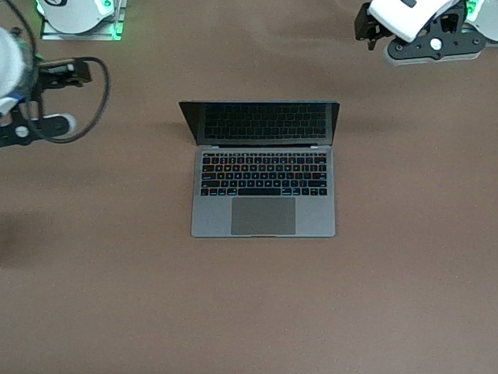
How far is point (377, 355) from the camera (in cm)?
101.5
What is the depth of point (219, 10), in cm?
126.5
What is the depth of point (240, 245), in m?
1.089
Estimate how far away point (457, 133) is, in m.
1.174
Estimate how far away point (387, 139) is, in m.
1.171
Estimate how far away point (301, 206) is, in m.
1.109
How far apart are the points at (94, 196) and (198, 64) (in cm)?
39.8
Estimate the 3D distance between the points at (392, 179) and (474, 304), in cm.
31.5
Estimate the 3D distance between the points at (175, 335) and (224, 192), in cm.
31.6
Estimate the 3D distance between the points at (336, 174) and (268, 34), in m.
0.395
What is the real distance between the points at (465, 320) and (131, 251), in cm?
70.1
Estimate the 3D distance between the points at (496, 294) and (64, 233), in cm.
91.3
